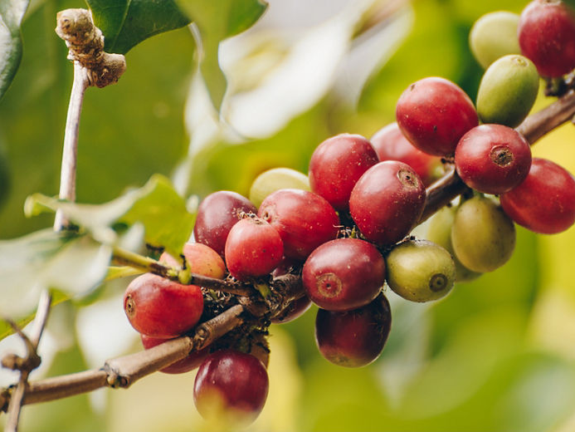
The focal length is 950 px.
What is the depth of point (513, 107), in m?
0.183
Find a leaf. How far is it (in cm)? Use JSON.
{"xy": [129, 212], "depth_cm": 14.6}
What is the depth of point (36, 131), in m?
0.247
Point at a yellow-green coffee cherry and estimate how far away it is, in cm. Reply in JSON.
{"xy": [482, 234], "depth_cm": 18.3}
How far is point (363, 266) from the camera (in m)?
0.161
